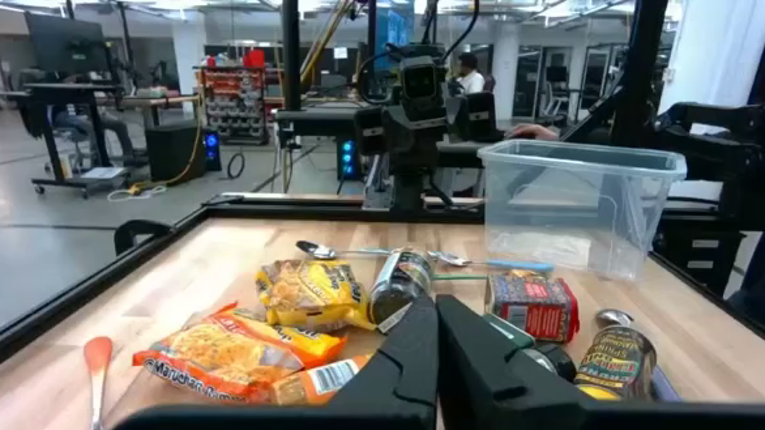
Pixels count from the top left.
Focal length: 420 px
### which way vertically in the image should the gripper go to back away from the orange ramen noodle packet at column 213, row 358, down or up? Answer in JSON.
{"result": "up"}

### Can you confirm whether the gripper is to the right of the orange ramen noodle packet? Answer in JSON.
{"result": true}

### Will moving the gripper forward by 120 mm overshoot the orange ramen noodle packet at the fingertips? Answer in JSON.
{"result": false}

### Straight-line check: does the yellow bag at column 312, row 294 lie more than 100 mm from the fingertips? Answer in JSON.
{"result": true}

